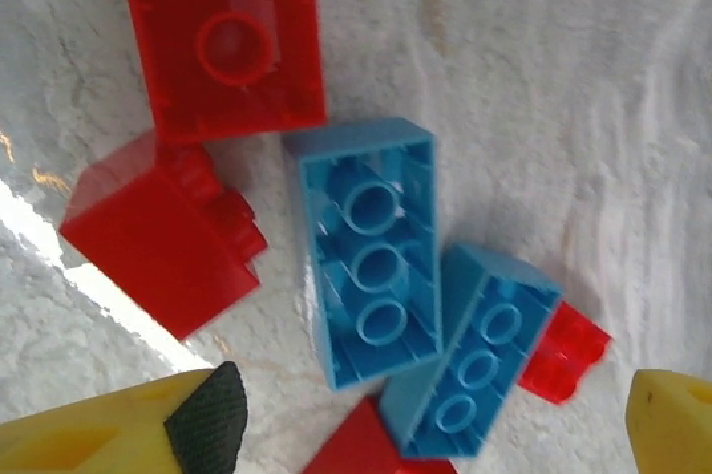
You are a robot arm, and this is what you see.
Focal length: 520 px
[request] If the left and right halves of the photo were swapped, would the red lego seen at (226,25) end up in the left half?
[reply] No.
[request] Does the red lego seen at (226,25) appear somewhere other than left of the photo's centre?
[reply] No.
